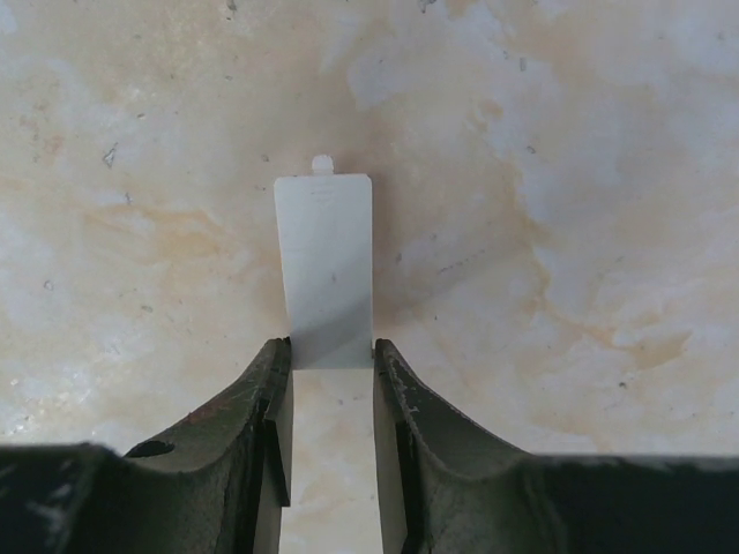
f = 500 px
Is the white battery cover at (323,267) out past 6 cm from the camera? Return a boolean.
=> True
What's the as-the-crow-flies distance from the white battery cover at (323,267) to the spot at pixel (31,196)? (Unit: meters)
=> Around 0.081 m.
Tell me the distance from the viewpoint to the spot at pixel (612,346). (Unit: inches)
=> Around 6.8 in.
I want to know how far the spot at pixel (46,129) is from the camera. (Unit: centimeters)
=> Around 12.2 cm.
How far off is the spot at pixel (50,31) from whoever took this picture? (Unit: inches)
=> Around 4.4 in.
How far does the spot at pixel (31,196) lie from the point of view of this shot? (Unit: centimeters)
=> Around 13.0 cm.
